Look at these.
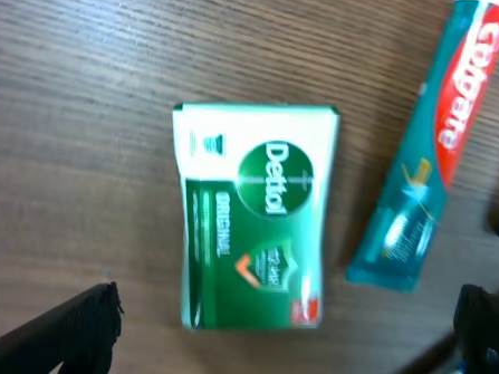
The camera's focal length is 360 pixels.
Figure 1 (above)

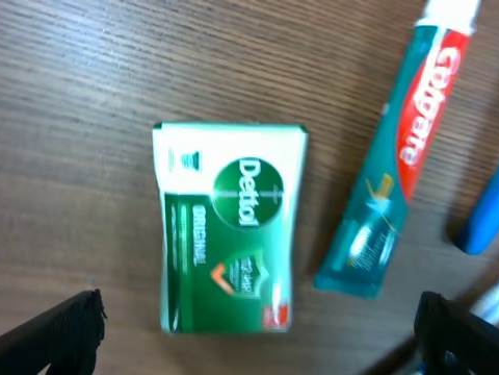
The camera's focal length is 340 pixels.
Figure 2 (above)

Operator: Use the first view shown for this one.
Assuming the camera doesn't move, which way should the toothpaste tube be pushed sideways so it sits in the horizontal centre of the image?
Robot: left
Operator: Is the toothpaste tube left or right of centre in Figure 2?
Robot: right
